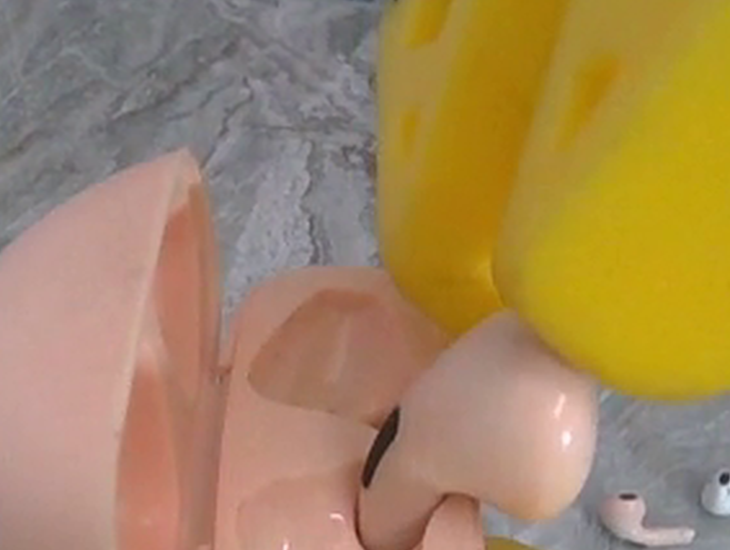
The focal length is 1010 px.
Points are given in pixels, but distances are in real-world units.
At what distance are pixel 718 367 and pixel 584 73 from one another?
1.7 cm

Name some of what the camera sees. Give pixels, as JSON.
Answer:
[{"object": "pink earbud", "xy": [488, 424]}]

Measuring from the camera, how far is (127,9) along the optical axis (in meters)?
0.606

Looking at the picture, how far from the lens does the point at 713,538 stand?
1.213 ft

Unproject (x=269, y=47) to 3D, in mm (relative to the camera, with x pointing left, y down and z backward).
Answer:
(56, -132, -581)

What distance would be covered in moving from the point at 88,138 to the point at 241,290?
0.140 metres

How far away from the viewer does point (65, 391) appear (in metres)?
0.062

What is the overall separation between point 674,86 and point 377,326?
0.159 feet

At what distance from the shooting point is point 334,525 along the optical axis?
0.080m

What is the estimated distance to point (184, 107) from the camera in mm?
541

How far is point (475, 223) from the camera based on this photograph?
2.85 inches

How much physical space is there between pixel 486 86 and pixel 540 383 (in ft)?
0.071

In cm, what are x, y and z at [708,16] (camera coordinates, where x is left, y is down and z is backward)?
(-1.4, -1.1, -4.3)

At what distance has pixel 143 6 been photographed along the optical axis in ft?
1.996

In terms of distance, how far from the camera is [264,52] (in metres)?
0.579
